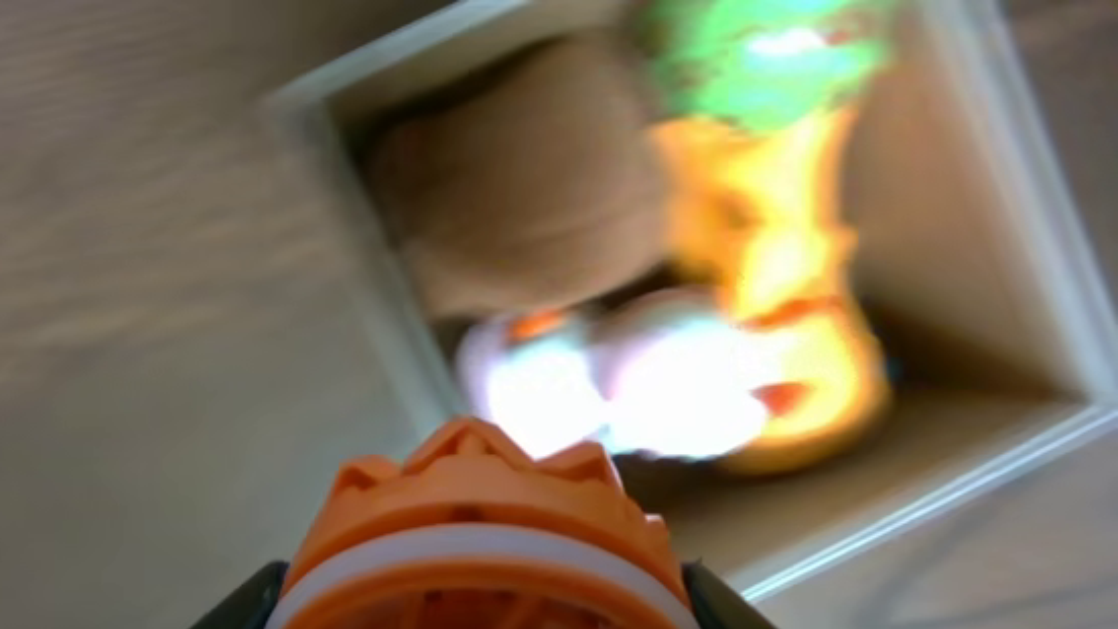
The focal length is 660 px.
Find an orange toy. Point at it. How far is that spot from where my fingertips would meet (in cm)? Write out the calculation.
Where the fingertips would meet: pixel (466, 599), depth ≈ 9.5 cm
Orange toy: pixel (483, 607), depth ≈ 7.0 cm
Forward = object depth − fingertip depth = 7.0 − 9.5 = -2.5 cm
Right of the fingertips ≈ 0.2 cm
Down from the fingertips ≈ -0.8 cm
Total distance = √(forward² + right² + down²) = √((-2.5)² + 0.2² + (-0.8)²) = 2.6 cm
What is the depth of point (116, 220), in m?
0.27
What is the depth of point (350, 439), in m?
0.28
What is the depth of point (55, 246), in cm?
27.1
